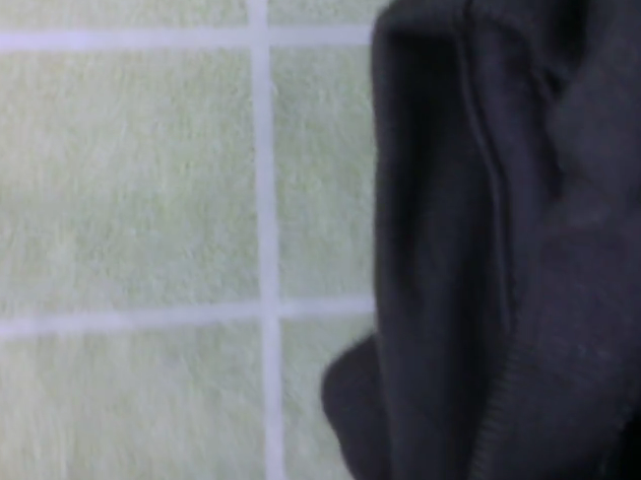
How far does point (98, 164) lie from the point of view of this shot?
roughly 5 inches
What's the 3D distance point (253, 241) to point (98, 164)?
roughly 1 inch
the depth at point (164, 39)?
roughly 5 inches
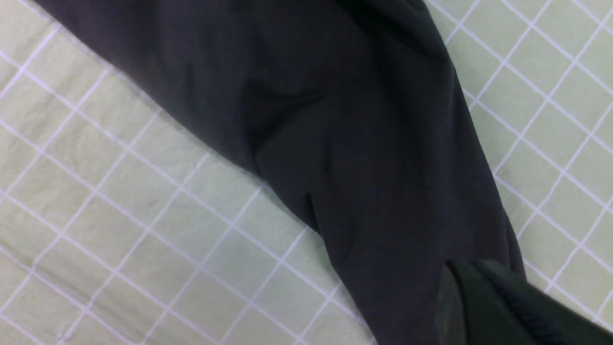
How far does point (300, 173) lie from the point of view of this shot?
roughly 12 inches
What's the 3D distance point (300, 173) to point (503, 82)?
roughly 7 inches
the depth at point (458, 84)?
roughly 13 inches
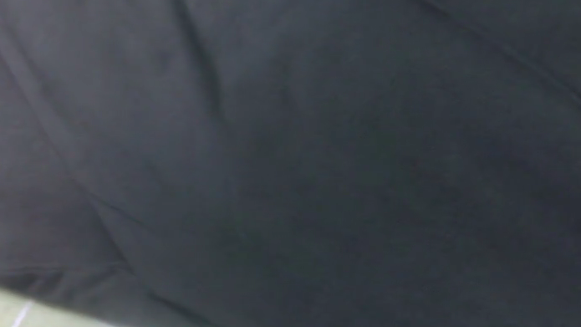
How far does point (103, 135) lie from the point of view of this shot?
roughly 15 inches
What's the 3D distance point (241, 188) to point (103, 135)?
roughly 3 inches
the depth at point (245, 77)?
roughly 14 inches
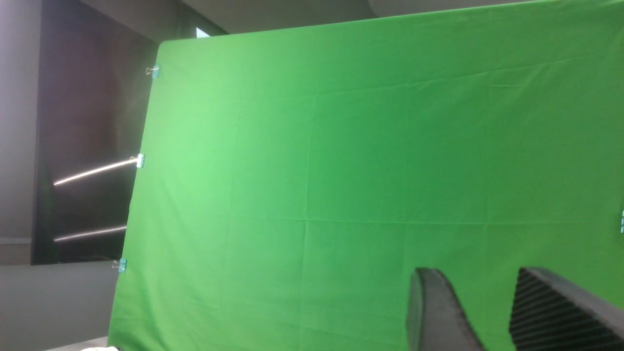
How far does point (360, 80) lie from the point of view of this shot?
roughly 33 inches
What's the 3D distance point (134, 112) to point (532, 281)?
roughly 63 inches
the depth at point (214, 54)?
roughly 40 inches
